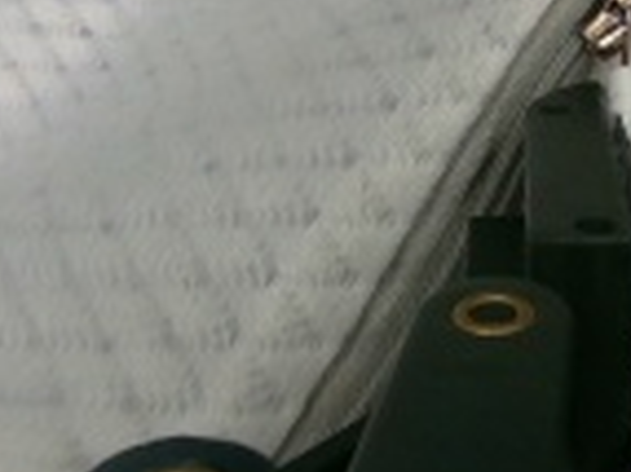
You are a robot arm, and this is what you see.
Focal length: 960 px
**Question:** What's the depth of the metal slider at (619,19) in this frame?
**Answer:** Looks like 12 cm.

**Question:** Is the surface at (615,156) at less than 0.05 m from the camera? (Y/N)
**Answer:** N.

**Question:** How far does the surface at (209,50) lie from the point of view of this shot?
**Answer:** I'd estimate 17 cm.

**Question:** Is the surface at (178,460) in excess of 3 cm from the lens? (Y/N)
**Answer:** Y.

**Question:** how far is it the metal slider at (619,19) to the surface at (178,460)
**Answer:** Somewhere around 8 cm.

